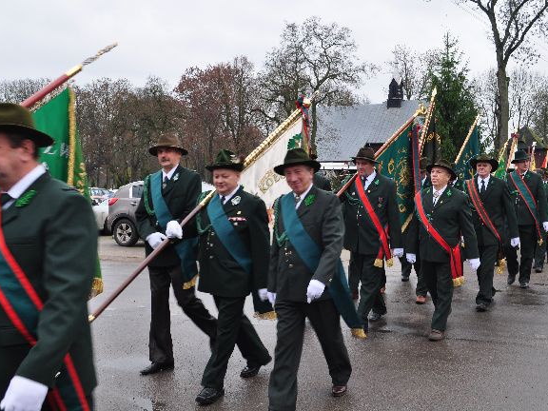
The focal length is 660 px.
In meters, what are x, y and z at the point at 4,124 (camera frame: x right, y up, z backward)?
(-1.05, 0.32, -2.60)

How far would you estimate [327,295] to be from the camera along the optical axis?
4842 millimetres

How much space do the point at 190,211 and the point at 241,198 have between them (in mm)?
658

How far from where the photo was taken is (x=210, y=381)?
16.4 ft

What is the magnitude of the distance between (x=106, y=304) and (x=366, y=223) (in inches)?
133

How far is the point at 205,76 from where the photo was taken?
39350 millimetres

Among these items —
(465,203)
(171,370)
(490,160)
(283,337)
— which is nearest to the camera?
(283,337)

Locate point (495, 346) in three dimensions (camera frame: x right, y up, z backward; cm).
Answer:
(225, -143, -669)

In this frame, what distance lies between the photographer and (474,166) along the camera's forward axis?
1012 cm

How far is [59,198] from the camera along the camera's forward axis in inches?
103

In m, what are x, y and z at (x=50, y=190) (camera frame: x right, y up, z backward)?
(-0.89, 0.06, -2.66)

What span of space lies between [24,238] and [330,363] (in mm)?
3123

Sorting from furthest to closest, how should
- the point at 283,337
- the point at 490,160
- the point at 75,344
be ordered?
1. the point at 490,160
2. the point at 283,337
3. the point at 75,344

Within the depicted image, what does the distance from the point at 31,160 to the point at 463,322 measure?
634 centimetres

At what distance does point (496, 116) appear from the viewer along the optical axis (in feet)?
179

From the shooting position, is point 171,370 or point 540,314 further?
point 540,314

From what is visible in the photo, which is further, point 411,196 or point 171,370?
point 411,196

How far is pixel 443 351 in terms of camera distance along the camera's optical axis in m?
6.49

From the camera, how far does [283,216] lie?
4972mm

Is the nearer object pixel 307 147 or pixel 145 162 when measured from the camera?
pixel 307 147

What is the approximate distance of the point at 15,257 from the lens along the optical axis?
2563mm

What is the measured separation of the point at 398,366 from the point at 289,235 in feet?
6.32

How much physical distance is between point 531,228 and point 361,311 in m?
5.63
